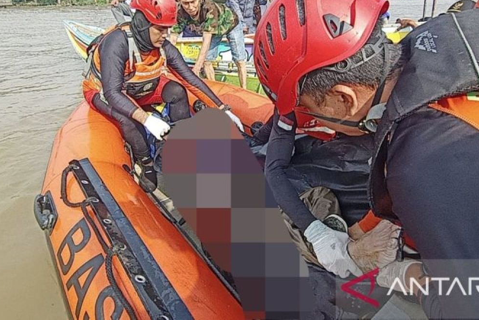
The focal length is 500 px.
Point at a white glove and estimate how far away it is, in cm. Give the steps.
Location: (332, 249)
Opposite edges: (311, 223), (355, 275)
Span in the image = √((355 − 311)² + (275 − 223)²) = 68 px
Physical span ≈ 17.9 cm
Distance = focal length × physical span ÷ span in the image = 500 × 17.9 ÷ 68 = 131.6 cm
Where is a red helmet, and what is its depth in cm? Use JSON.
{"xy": [311, 31], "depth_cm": 100.6}
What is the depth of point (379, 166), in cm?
97.6
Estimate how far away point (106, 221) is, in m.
1.642
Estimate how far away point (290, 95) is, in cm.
106.9
